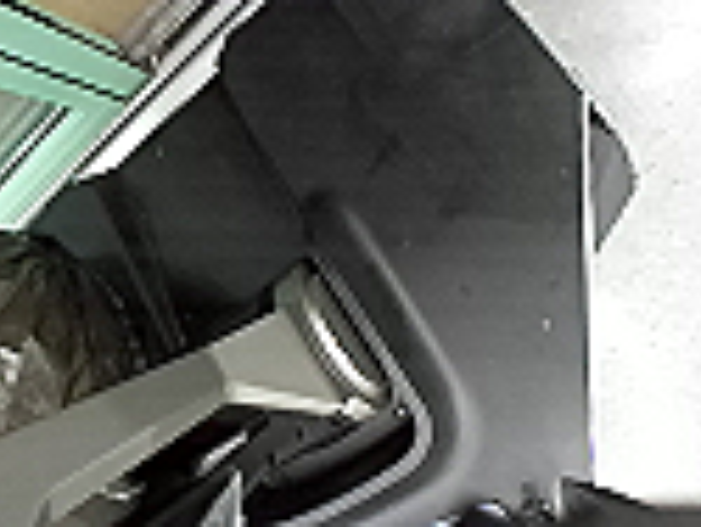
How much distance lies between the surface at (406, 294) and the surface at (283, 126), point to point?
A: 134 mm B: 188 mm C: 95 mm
B

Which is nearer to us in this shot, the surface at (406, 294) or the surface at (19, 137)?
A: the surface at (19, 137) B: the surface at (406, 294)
B

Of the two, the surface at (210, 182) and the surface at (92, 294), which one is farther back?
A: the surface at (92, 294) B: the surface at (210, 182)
B

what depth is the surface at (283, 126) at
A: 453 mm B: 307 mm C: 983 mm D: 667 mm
A

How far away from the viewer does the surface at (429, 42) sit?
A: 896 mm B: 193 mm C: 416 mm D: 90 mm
C

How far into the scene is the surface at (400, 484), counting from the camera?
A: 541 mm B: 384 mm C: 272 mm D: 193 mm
B

